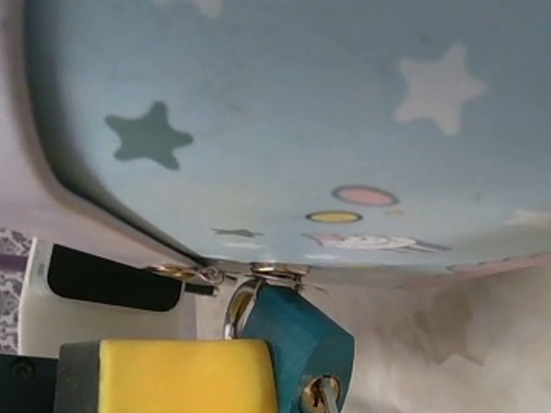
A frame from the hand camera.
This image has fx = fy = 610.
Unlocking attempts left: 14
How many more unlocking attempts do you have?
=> 14 attempts
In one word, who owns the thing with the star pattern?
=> Unknown
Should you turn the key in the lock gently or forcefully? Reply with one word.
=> Gently
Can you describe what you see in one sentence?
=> A teal padlock hangs by a light blue surface decorated with stars, with a yellow gripper part in front and a white object with a black panel to the left.
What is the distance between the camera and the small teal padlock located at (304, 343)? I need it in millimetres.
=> 107
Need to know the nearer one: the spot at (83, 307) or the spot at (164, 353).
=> spot at (164, 353)
